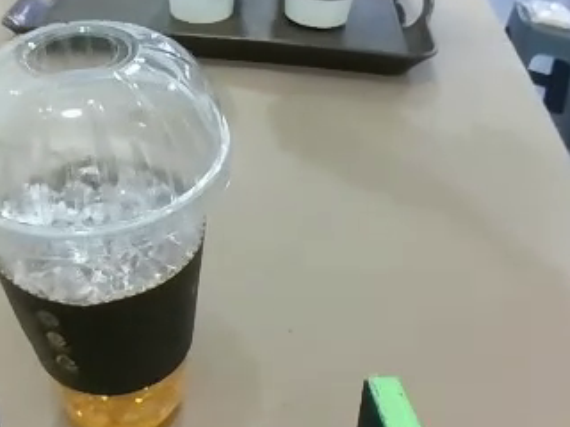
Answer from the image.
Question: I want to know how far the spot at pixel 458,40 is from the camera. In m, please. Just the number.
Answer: 0.62

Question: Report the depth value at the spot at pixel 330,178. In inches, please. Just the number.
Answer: 17

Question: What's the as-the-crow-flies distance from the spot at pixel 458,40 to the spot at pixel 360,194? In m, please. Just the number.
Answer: 0.29

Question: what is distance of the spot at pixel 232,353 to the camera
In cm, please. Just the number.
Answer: 31

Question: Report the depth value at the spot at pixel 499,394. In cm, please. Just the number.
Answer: 31

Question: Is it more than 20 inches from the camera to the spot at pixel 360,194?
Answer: no

